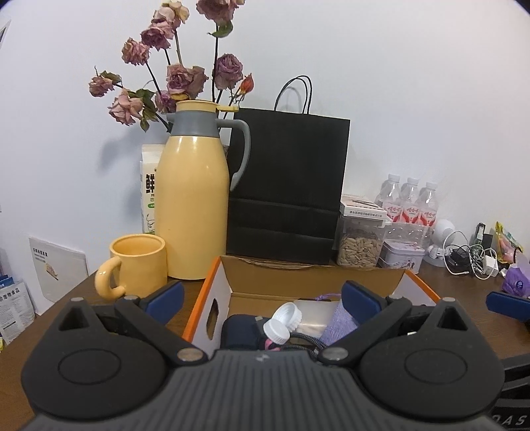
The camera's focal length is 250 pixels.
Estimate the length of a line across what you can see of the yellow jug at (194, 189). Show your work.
Real size ≈ 13.2 cm
Edge pixels: (155, 180), (228, 197)
Size in pixels = √((228 − 155)² + (197 − 180)²) = 75 px
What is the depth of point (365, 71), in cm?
53.3
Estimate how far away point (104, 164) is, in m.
0.652
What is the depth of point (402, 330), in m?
0.080
